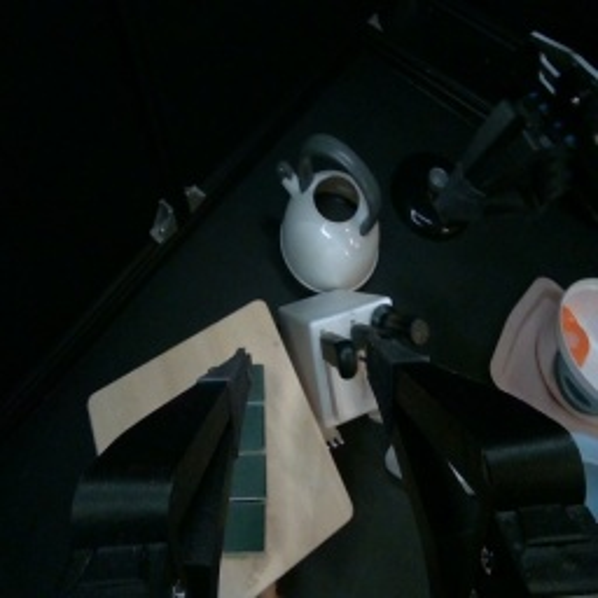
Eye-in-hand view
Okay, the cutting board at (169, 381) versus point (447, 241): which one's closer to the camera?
The cutting board at (169, 381)
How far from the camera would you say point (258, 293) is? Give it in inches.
18.0 in
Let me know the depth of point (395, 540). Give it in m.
0.363 m
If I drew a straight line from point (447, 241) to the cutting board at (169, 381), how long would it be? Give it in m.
0.390 m
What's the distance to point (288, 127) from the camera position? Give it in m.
0.577 m
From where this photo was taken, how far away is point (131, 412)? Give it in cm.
27.7 cm
